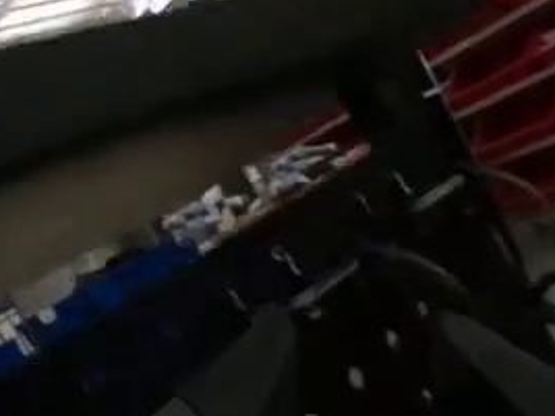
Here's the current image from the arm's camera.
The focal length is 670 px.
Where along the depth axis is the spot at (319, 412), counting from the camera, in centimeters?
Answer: 26.3 centimeters.
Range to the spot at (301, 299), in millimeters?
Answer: 277 millimeters.
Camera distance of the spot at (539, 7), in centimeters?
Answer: 330.2 centimeters.
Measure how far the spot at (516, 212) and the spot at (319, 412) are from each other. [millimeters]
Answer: 3803 millimeters.
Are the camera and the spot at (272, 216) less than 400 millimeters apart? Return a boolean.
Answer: True
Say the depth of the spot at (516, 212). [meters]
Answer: 3.810 meters.
